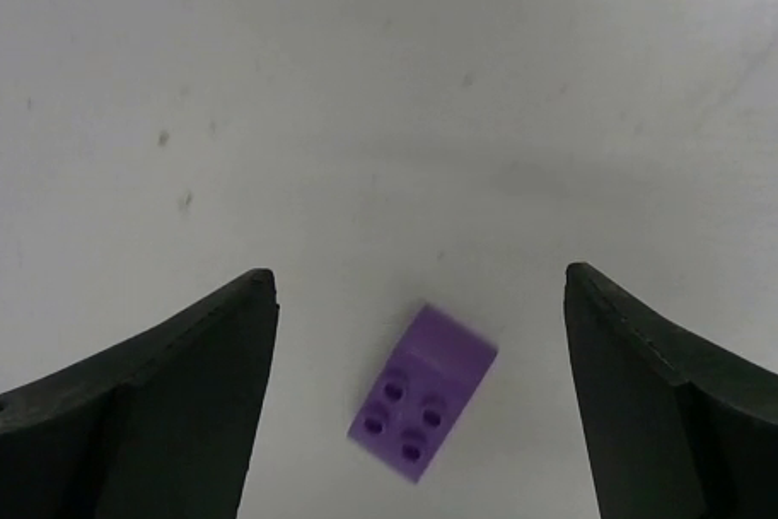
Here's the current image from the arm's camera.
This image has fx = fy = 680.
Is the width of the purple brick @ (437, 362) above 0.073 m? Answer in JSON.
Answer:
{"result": false}
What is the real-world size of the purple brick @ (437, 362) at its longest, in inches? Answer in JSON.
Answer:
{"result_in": 2.2}
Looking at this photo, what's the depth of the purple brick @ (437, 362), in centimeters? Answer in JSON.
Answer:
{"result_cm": 24.1}
